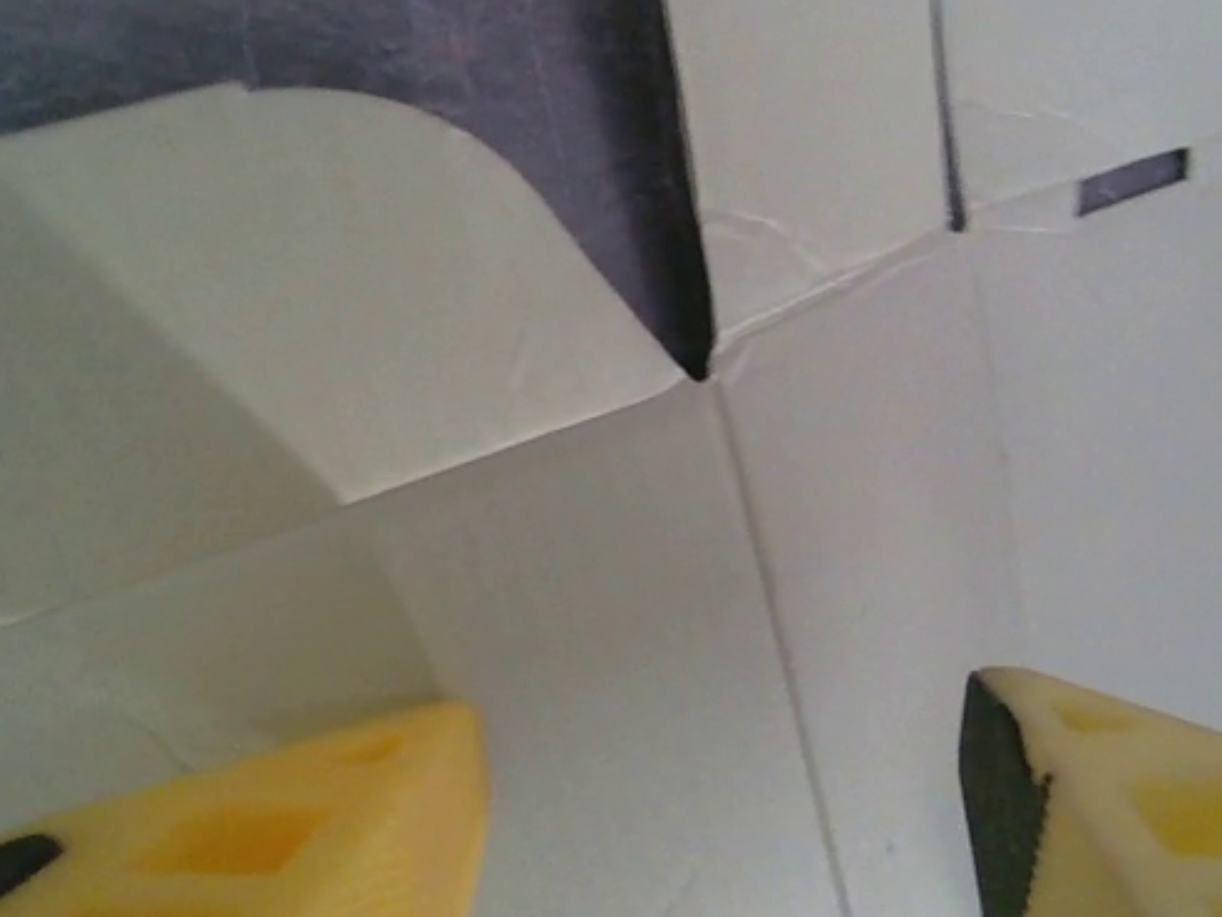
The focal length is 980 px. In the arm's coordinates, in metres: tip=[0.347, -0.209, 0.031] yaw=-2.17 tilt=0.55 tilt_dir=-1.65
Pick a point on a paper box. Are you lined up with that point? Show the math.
Paper box: at (796, 508)
Where the gripper would land: (648, 646)
Offset right in the image ~ 0.019 m
Offset up in the image ~ 0.013 m
Image right, in the arm's axes = (cos(yaw), sin(yaw)) = (cos(-2.17), sin(-2.17)) = (-0.564, -0.826)
Image up, in the arm's axes = (-sin(yaw), cos(yaw)) = (0.826, -0.564)
Move = offset right * image right + offset up * image up = 0.019 * (-0.564, -0.826) + 0.013 * (0.826, -0.564) = (0.000, -0.023) m
Goal = tip + move = (0.347, -0.209) + (0.000, -0.023) = (0.347, -0.232) m
Distance to move = sqrt(0.000**2 + (-0.023)**2) = 0.023 m
Lined up (within 0.02 m)? 0.023 >= 0.02, so no
